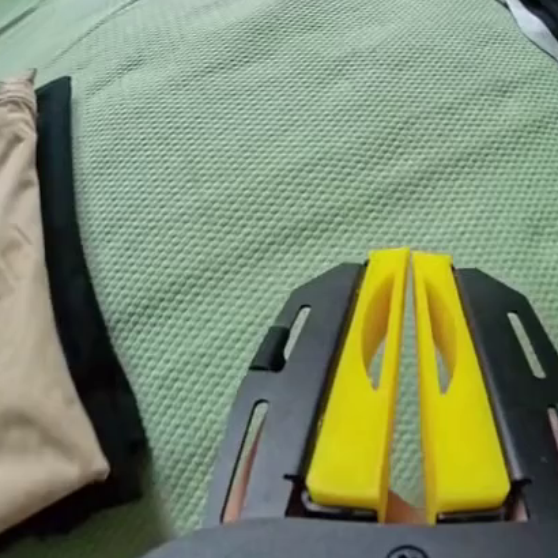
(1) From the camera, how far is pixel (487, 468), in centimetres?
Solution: 5.8
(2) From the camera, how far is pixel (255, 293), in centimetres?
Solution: 33.0
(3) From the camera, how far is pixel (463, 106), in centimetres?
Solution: 35.6
